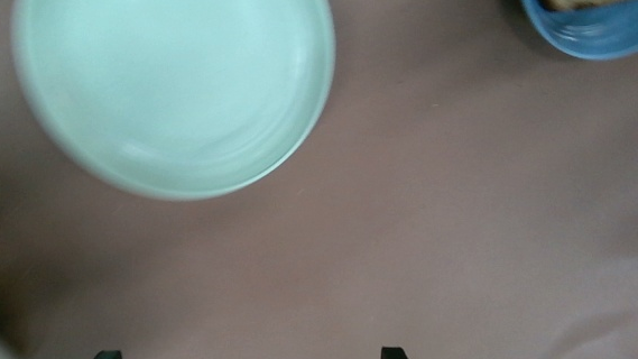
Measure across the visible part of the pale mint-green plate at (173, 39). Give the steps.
Physical size ≈ 21.7 cm
Edges: (15, 58), (333, 58)
Apparent size = 333 − 15 = 318 px
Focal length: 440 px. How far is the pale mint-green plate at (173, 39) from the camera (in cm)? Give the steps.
Depth = focal length × physical size / apparent size = 440 × 21.7 / 318 = 30.0 cm
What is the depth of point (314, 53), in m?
0.312
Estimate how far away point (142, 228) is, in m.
0.363
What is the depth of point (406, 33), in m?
0.335
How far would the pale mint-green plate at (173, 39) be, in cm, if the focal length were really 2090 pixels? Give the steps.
Depth = focal length × physical size / apparent size = 2090 × 21.7 / 318 = 142.6 cm
